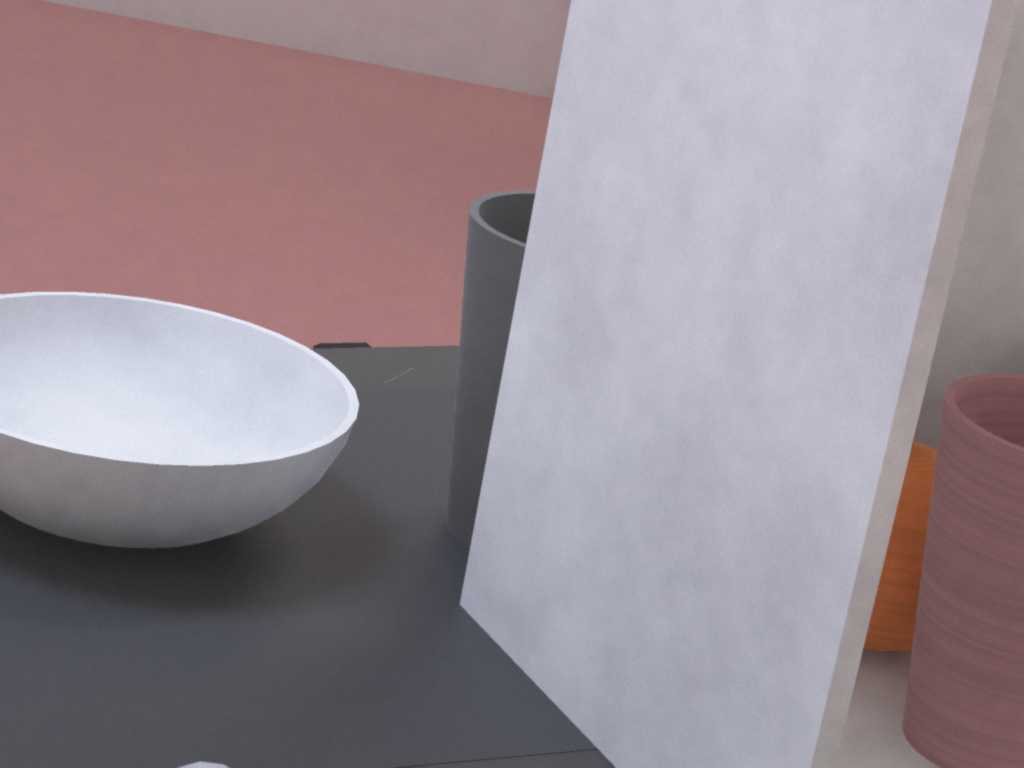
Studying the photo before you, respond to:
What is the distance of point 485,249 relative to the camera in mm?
887

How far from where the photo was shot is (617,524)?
0.79m

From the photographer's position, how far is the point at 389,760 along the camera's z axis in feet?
2.55

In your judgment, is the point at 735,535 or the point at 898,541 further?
the point at 898,541

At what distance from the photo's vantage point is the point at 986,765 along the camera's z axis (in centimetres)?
80.7

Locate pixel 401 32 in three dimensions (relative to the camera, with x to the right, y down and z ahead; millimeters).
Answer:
(-168, -535, 4277)

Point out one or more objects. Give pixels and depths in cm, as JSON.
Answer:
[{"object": "bowl", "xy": [157, 410], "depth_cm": 95.0}]

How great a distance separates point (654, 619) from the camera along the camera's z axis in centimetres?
77.7

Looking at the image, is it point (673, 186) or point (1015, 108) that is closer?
point (673, 186)

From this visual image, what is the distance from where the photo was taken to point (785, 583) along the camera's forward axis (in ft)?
2.36

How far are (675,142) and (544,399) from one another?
103 millimetres

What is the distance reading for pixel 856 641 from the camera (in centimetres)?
70.0

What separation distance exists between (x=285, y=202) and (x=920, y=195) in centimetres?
291.0

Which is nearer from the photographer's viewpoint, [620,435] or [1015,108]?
[620,435]

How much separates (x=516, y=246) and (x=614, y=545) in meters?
0.12

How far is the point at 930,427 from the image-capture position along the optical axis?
0.94m

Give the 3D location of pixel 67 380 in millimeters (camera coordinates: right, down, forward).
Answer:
(-150, -1, 947)

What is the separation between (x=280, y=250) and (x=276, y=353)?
2429mm
